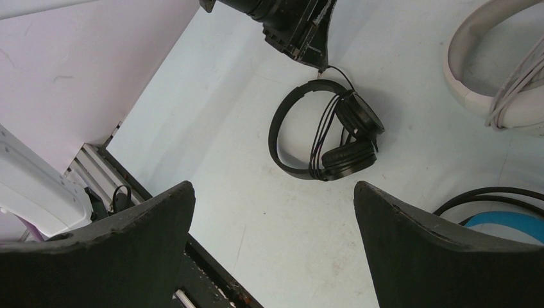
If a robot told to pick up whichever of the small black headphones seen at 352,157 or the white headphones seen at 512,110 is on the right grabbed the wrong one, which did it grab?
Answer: The small black headphones.
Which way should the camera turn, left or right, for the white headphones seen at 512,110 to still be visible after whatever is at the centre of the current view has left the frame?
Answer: Right.
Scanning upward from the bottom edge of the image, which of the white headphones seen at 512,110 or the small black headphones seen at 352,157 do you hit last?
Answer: The white headphones.
